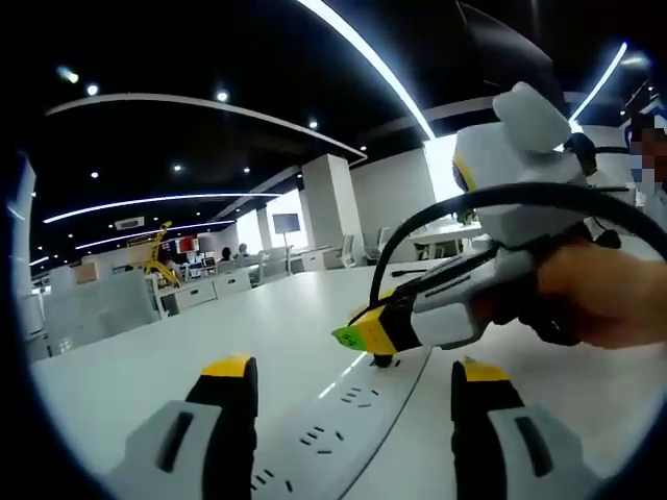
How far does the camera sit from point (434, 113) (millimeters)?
2979 mm or so.
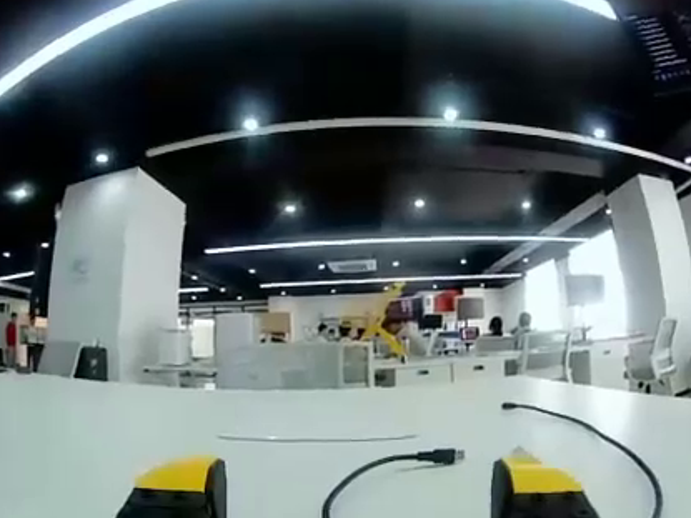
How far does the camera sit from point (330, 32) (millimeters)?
2116 mm or so.
